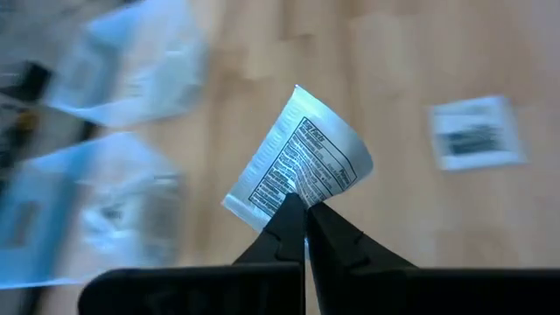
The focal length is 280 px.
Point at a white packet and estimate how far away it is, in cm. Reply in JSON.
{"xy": [311, 161], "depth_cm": 10.5}
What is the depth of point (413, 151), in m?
0.233
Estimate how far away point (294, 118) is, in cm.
10.8
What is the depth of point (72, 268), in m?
0.347
